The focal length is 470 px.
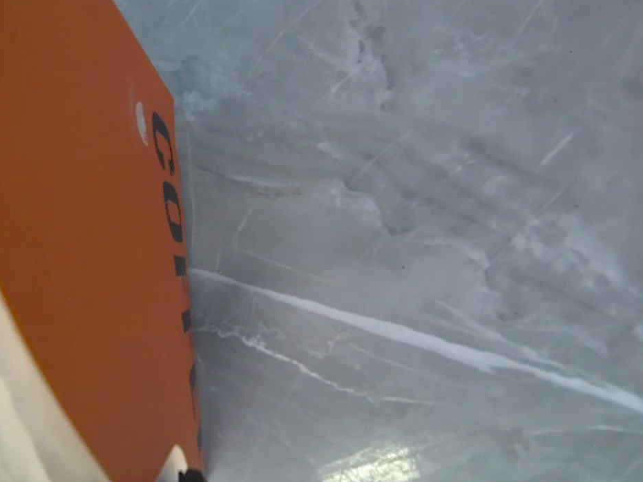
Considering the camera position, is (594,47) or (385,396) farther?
(594,47)

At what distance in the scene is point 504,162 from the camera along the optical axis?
0.18 meters

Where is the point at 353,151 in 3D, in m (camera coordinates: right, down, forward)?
(0.009, -0.029, 0.170)

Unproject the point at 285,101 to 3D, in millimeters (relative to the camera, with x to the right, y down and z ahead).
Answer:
(-14, -46, 167)

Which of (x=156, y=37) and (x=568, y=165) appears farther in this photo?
(x=568, y=165)

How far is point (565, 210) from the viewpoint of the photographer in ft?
0.59

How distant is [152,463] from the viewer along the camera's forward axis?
0.272 ft

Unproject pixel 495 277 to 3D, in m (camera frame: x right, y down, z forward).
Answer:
(0.051, 0.011, 0.174)

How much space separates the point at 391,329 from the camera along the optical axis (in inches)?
6.57

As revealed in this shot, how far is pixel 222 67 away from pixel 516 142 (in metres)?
0.10

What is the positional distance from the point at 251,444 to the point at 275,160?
0.09 metres

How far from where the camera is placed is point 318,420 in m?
0.16

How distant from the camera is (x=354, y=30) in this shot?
173mm

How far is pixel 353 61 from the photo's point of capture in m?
0.17

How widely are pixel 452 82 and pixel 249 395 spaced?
120 mm

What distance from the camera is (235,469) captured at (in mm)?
154

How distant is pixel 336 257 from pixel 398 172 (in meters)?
0.03

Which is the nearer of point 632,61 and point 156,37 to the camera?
point 156,37

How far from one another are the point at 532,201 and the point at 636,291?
38mm

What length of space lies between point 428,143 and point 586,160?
0.155 ft

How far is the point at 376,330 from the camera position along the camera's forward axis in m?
0.17
